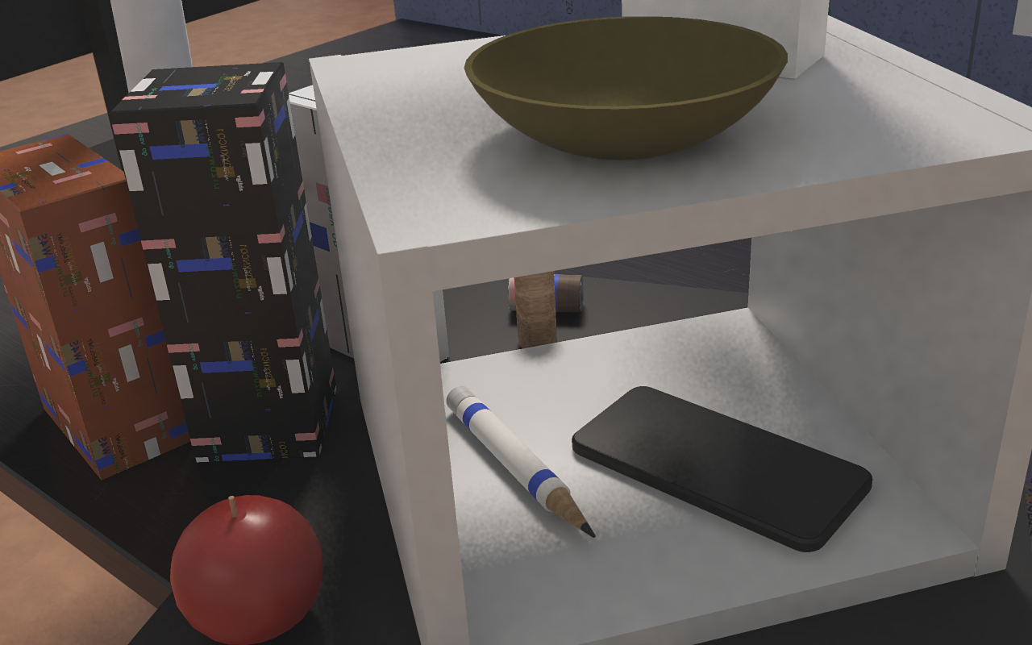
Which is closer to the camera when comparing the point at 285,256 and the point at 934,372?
the point at 934,372

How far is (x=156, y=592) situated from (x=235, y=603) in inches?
4.32

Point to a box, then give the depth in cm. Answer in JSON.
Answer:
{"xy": [86, 304], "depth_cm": 57.8}

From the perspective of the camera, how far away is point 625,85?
0.478 m

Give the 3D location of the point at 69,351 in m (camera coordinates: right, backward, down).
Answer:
(-0.238, -0.582, 0.015)

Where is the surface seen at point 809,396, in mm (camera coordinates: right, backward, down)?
(169, -625, 42)

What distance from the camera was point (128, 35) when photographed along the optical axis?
2.206 feet

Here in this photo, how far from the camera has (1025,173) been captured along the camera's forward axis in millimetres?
412

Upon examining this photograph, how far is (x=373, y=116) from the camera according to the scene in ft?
1.589

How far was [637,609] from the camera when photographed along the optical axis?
1.595ft

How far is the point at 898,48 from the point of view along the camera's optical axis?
1.732ft

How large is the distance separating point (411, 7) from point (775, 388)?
1036 millimetres

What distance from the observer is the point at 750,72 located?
1.456ft

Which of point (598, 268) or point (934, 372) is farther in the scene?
point (598, 268)

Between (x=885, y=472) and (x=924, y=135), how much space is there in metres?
0.204

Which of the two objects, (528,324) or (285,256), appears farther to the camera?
(528,324)

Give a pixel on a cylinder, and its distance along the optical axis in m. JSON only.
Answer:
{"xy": [535, 310], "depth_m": 0.702}

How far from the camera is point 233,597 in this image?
0.468 metres

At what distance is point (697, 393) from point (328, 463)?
217 mm
